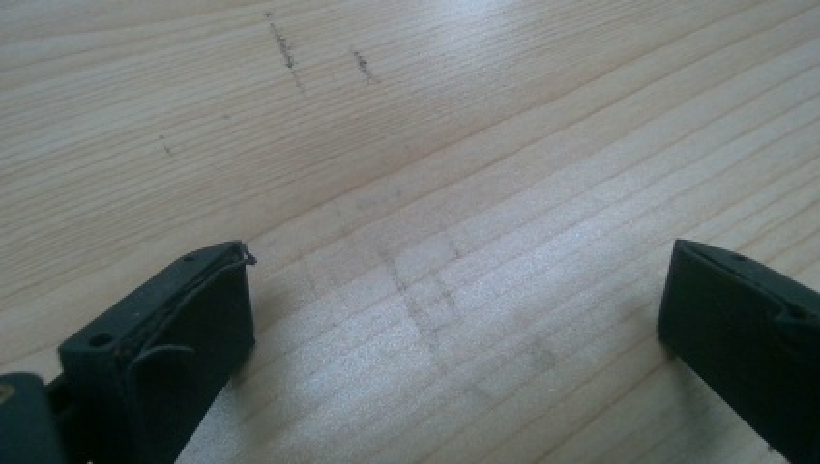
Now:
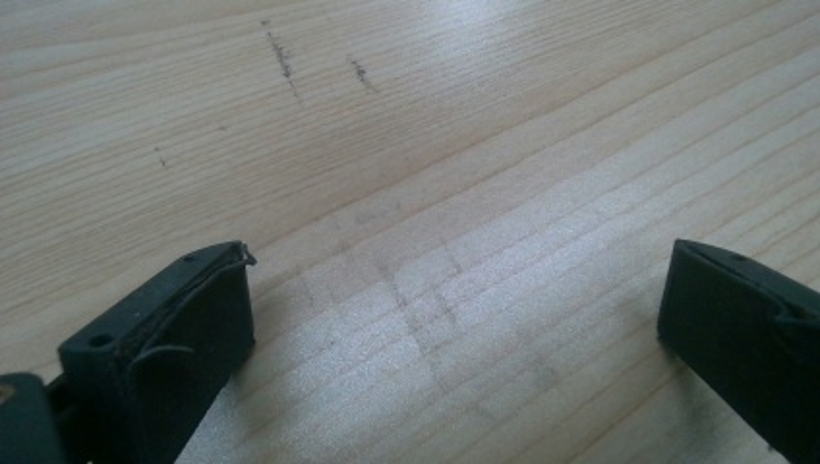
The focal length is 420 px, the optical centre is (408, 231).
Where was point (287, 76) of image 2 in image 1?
[289, 66]
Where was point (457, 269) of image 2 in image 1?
[456, 254]
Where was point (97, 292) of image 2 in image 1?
[103, 275]
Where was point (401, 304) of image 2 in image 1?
[400, 288]
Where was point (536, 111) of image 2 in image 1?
[535, 101]
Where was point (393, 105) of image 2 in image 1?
[394, 95]
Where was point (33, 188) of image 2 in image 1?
[40, 174]
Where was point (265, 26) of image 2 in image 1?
[269, 17]
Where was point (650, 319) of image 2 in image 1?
[646, 304]
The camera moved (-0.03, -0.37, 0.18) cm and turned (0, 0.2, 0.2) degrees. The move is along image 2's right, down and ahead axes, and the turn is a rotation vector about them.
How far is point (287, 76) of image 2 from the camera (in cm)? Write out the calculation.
Match in image 1: (289, 66)
Lens distortion: small
Corrected for the turn = (289, 66) rotated by (0, -0.2, -0.2) degrees = (287, 66)
Shift in y = 66 - 76 = -10 px
Pixels from centre = 66 - 231 = -165 px
Depth = (focal length * move down - pixels from centre * move ahead) / shift = (420 * (-0.37) - (-165) * 0.18) / (-10) = (-155.4 - (-29.7)) / (-10) = -125.7 / (-10) = 12.6 cm
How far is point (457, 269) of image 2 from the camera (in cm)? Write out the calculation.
Match in image 1: (456, 254)
Lens distortion: small
Corrected for the turn = (456, 254) rotated by (0, -0.2, -0.2) degrees = (455, 254)
Shift in y = 254 - 269 = -15 px
Pixels from centre = 254 - 231 = 23 px
Depth = (focal length * move down - pixels from centre * move ahead) / shift = (420 * (-0.37) - 23 * 0.18) / (-15) = (-155.4 - 4.14) / (-15) = -159.54 / (-15) = 10.6 cm
